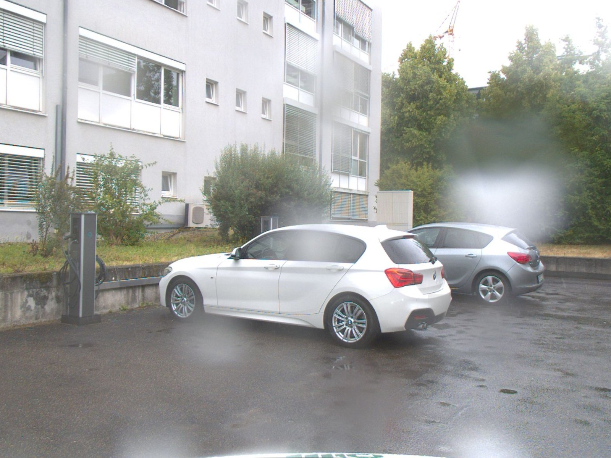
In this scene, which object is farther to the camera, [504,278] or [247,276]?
[504,278]

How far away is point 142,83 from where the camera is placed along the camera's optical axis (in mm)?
20823

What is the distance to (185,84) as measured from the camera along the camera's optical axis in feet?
63.4

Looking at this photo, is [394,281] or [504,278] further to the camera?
[504,278]

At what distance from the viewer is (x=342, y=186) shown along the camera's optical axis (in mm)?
29781

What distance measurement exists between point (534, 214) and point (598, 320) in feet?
51.2

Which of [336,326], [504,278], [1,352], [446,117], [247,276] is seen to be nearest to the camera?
[1,352]

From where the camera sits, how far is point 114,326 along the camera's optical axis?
8494 mm

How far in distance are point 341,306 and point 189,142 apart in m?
13.0

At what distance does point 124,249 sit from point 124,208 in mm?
1132

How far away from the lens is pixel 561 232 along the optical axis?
78.4ft

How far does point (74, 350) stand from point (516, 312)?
749 cm

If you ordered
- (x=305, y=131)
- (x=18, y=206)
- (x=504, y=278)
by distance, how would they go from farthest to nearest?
(x=305, y=131) > (x=18, y=206) > (x=504, y=278)

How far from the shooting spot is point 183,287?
29.1ft

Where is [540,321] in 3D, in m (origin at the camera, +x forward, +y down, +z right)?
(9.83, 1.40, 3.73)

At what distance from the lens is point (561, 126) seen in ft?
80.4

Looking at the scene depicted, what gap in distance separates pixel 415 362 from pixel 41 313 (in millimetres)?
5015

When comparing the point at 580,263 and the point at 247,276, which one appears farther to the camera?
the point at 580,263

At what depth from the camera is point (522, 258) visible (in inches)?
457

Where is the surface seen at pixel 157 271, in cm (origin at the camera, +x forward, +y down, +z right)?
(1036, 68, -250)

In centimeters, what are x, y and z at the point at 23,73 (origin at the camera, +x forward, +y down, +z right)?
(1423, -345, -654)

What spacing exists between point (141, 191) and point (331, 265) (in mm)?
8018

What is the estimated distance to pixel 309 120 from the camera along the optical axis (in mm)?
26386
